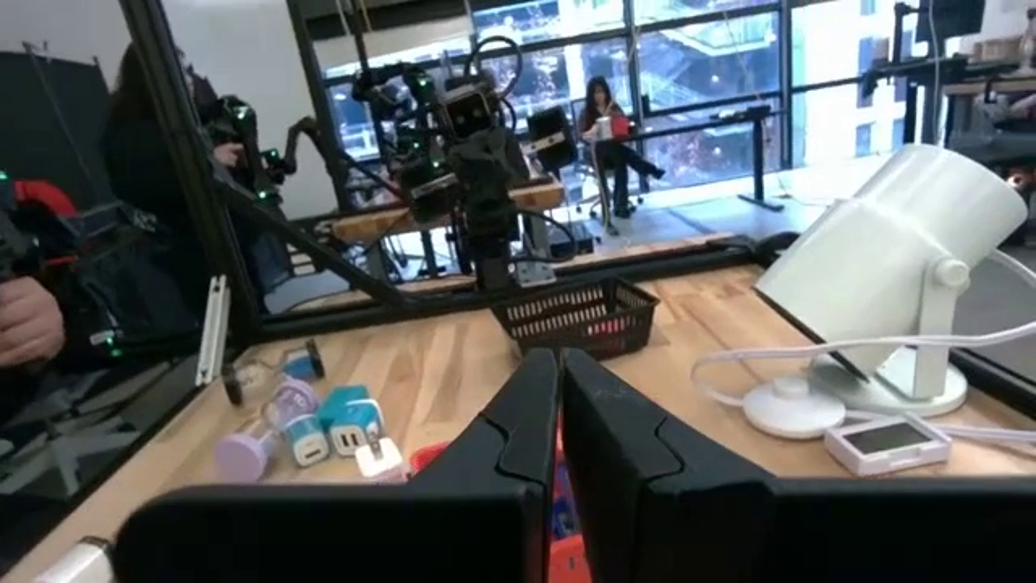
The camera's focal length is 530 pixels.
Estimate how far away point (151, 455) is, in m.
0.50
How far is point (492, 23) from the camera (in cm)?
402.8
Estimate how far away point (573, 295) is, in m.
0.62
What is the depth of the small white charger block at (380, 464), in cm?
33.4
